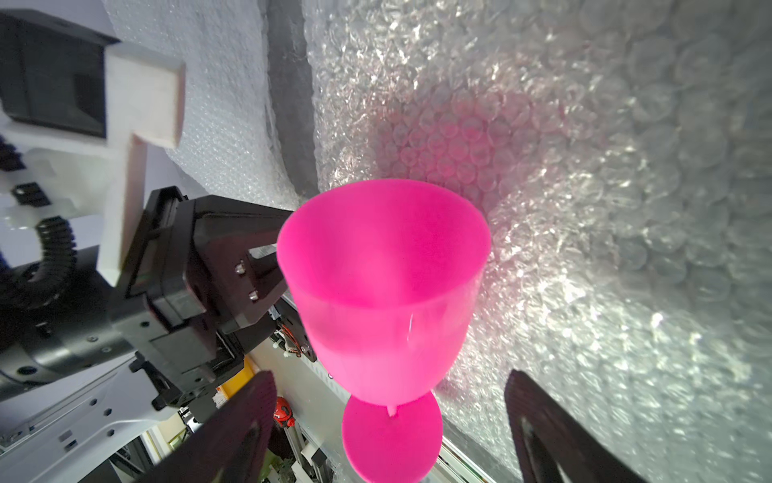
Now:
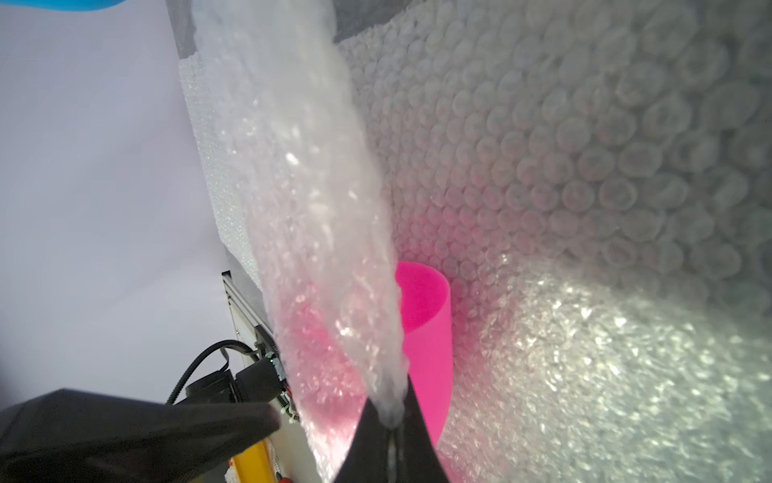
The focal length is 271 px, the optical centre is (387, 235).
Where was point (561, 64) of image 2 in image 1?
out of view
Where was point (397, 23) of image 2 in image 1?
out of view
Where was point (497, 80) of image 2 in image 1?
out of view
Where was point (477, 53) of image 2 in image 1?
out of view
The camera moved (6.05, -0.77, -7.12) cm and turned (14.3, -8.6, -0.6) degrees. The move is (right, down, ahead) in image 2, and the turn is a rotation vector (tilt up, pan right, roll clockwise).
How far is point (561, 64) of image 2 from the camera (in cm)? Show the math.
Same point in image 1: out of view, so can't triangulate
Estimated depth ≈ 9.2 cm
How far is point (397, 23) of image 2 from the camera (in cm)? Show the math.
Same point in image 1: out of view, so can't triangulate
Estimated depth ≈ 13.3 cm
